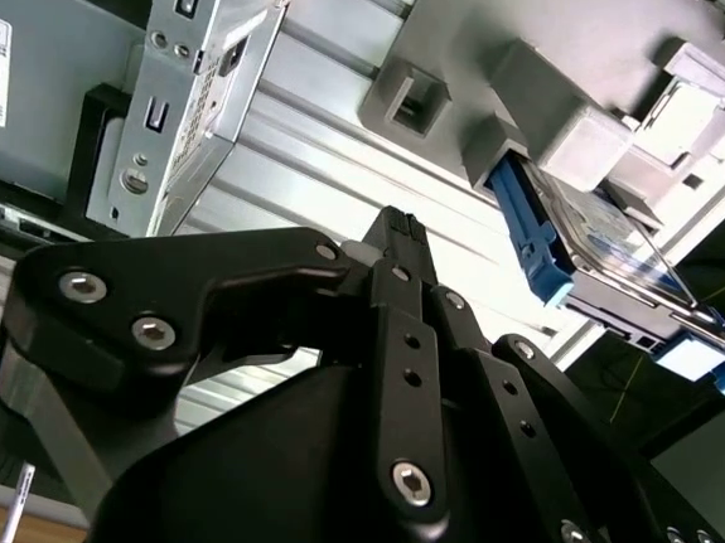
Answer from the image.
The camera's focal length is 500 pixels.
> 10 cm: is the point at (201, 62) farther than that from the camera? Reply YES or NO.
YES
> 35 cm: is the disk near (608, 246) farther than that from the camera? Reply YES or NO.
NO
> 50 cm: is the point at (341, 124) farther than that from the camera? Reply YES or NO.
NO
